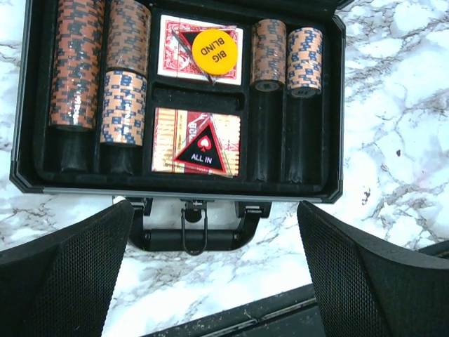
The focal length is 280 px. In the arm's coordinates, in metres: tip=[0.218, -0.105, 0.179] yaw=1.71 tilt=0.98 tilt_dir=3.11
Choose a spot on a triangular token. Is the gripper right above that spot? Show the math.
Triangular token: pixel (201, 154)
Going straight down, the gripper lands at: (190, 201)
Error right in the image ≈ 0.012 m
Error up in the image ≈ 0.048 m
Image right, in the arm's axes = (cos(yaw), sin(yaw)) = (cos(1.71), sin(1.71)) = (-0.139, 0.990)
Image up, in the arm's axes = (-sin(yaw), cos(yaw)) = (-0.990, -0.139)
Move = error right * image right + error up * image up = 0.012 * (-0.139, 0.990) + 0.048 * (-0.990, -0.139) = (-0.049, 0.005) m
New position = tip + move = (0.218, -0.105) + (-0.049, 0.005) = (0.169, -0.100) m
Length of the move = sqrt((-0.049)^2 + 0.005^2) = 0.049 m
Lined up (within 0.02 m)? 0.049 >= 0.02, so no
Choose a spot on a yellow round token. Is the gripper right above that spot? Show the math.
Yellow round token: pixel (214, 48)
Going straight down, the gripper lands at: (190, 201)
Error right in the image ≈ 0.023 m
Error up in the image ≈ 0.158 m
Image right, in the arm's axes = (cos(yaw), sin(yaw)) = (cos(1.71), sin(1.71)) = (-0.139, 0.990)
Image up, in the arm's axes = (-sin(yaw), cos(yaw)) = (-0.990, -0.139)
Move = error right * image right + error up * image up = 0.023 * (-0.139, 0.990) + 0.158 * (-0.990, -0.139) = (-0.160, 0.001) m
New position = tip + move = (0.218, -0.105) + (-0.160, 0.001) = (0.058, -0.104) m
Length of the move = sqrt((-0.160)^2 + 0.001^2) = 0.160 m
Lined up (within 0.02 m)? 0.160 >= 0.02, so no
